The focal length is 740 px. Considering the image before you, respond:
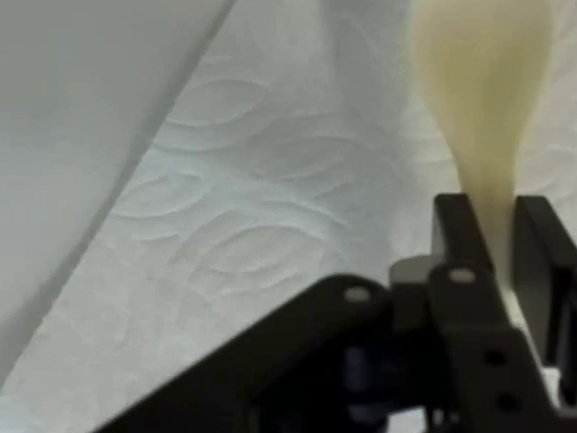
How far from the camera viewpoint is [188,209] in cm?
18.7

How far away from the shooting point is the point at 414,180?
18.7cm

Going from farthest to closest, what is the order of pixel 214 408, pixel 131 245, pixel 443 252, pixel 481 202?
pixel 131 245 > pixel 481 202 > pixel 443 252 > pixel 214 408

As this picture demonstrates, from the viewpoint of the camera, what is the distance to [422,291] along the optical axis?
0.431ft

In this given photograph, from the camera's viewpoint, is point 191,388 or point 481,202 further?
point 481,202

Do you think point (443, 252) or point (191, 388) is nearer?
point (191, 388)

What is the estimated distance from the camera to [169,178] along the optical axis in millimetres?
187

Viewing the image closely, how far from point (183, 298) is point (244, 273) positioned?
16 millimetres

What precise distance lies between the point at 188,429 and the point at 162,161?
10.3cm

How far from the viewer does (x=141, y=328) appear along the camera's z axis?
0.19 m

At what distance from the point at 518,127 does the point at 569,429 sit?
9.3 cm

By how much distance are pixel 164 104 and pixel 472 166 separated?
0.254 ft

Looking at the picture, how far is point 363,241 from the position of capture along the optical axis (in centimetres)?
18.8

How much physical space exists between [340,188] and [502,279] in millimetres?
46

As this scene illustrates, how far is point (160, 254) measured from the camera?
0.617ft

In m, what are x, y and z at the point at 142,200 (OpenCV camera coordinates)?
(-0.036, -0.004, 0.187)

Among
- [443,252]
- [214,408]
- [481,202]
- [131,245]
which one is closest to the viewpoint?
[214,408]

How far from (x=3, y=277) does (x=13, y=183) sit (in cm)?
2.3

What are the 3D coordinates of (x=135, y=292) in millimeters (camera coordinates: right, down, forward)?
(-37, 18, 188)

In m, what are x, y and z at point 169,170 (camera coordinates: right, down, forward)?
(-0.029, -0.012, 0.187)

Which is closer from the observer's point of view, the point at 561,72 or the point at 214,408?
the point at 214,408

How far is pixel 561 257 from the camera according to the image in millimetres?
134

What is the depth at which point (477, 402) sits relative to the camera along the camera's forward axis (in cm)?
8.9
